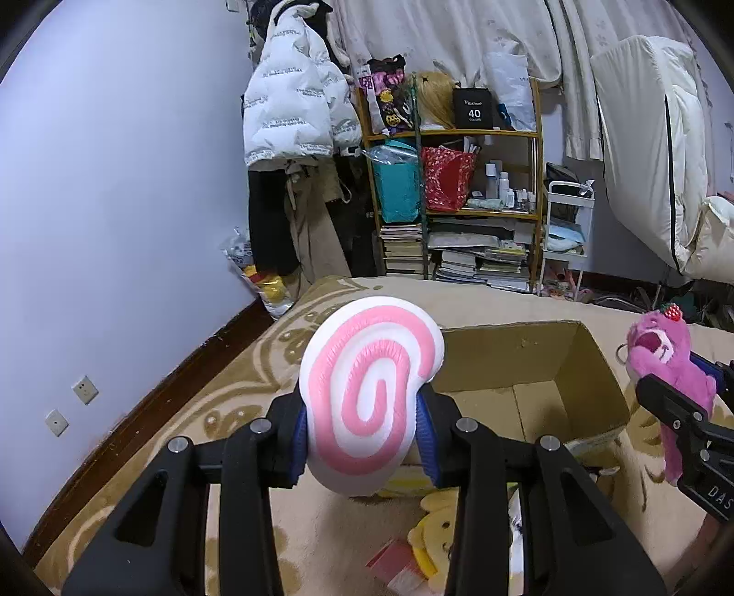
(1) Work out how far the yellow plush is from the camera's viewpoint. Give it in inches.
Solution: 6.9
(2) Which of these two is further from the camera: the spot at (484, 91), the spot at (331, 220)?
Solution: spot at (331, 220)
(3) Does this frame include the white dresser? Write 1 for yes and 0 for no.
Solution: 0
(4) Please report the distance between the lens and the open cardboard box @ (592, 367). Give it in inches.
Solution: 8.9
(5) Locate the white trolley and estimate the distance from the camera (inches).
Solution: (564, 229), 35.3 inches
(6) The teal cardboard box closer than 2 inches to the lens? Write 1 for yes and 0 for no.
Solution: No teal cardboard box in this image.
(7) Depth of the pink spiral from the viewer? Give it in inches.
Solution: 3.6
